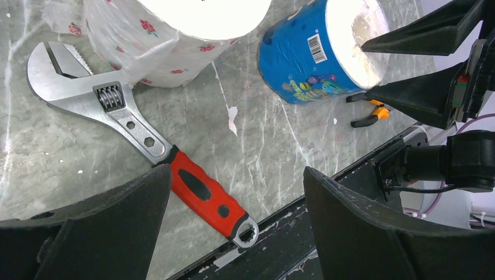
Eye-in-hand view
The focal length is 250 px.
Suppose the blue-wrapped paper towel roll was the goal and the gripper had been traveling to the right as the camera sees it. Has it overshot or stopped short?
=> Stopped short.
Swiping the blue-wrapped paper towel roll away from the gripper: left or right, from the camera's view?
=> Right.
